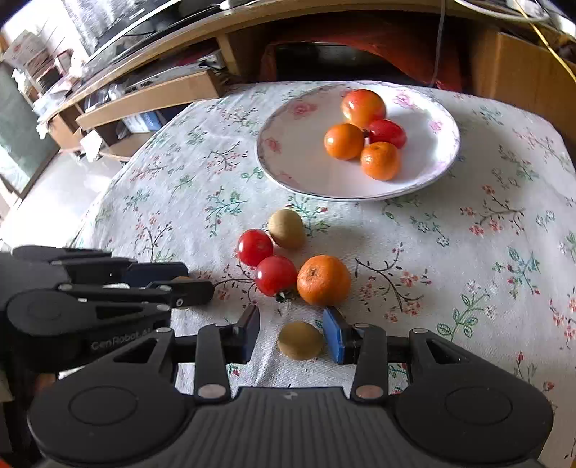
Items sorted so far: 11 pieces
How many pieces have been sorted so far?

11 pieces have been sorted so far.

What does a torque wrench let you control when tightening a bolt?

It lets you control how much turning force is applied to the bolt.

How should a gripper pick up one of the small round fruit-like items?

Gently, with a light grip

For this image, determine the depth of the mandarin @ (324,280). [inches] Answer in JSON.

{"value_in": 6.0}

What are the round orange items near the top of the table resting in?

A white floral dish

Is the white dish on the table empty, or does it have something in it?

The dish has a few red and orange round items in it.

Could you estimate how much farther the spot at (151,120) is from the camera than the white floral plate @ (306,158)? [inches] Answer in JSON.

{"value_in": 15.9}

